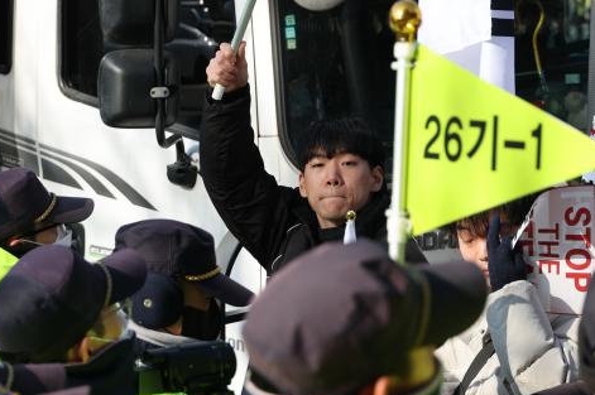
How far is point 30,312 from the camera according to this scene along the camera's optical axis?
6171 mm

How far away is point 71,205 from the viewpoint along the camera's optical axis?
9790mm

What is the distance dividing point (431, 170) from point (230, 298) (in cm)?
350

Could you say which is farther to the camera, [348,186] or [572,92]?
[572,92]

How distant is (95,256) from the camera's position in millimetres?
11486

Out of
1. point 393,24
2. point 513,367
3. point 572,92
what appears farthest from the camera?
point 572,92

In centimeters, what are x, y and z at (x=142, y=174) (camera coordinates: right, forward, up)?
(-61, 1126, 9)

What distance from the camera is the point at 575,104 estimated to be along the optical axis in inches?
434

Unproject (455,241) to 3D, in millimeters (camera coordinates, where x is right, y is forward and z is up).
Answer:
(566, 10284, -159)

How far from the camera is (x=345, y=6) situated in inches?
418

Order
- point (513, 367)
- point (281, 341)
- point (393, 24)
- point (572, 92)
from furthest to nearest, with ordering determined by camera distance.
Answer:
point (572, 92) → point (513, 367) → point (393, 24) → point (281, 341)

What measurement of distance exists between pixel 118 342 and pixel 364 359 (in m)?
2.30

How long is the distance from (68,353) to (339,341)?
2.30 m

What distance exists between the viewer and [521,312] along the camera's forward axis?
27.5 feet

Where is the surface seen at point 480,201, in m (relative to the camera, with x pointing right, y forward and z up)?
(0.36, 5.69, -0.01)

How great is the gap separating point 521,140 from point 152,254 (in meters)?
3.55

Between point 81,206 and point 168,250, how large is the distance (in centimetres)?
80

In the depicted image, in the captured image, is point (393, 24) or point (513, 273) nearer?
point (393, 24)

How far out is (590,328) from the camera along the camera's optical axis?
15.9 ft

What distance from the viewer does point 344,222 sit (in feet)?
28.7

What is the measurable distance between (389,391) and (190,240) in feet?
16.3

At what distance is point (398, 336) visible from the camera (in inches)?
163

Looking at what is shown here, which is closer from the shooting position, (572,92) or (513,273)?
(513,273)
